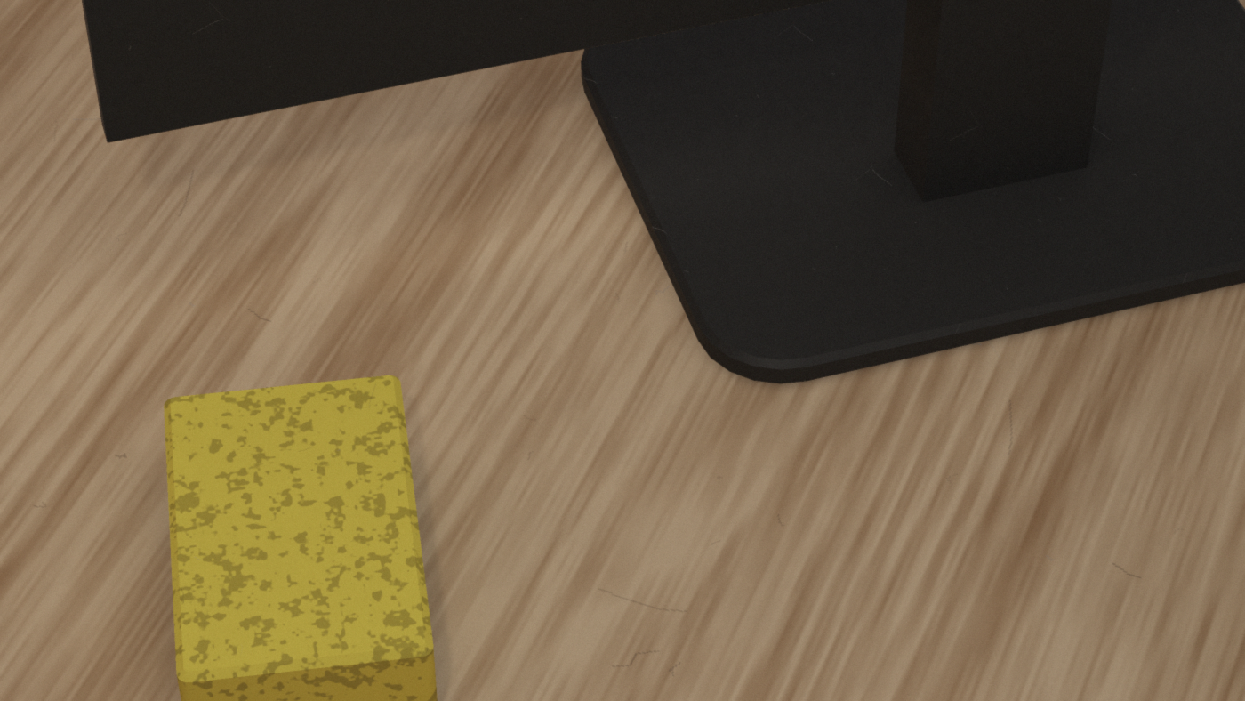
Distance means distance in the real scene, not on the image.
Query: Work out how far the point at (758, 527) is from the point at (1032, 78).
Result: 0.167 metres
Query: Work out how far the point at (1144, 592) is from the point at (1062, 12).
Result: 0.177 metres
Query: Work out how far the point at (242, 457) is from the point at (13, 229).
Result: 0.157 metres
